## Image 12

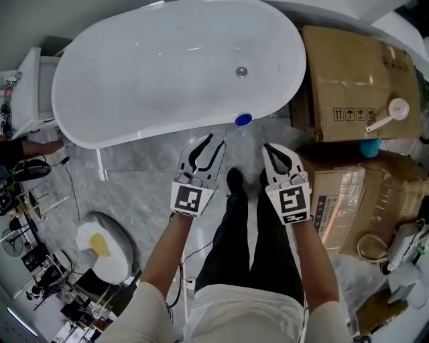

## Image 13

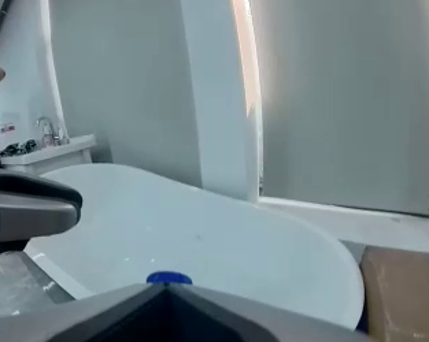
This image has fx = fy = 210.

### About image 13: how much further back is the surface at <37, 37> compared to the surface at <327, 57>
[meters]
Approximately 0.59 m.

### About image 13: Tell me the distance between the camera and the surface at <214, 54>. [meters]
Approximately 0.72 m.

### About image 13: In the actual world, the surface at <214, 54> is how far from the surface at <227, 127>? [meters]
Approximately 0.28 m.

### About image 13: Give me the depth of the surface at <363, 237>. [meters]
Approximately 0.69 m.

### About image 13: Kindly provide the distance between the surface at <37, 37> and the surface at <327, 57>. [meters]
Approximately 2.22 m.

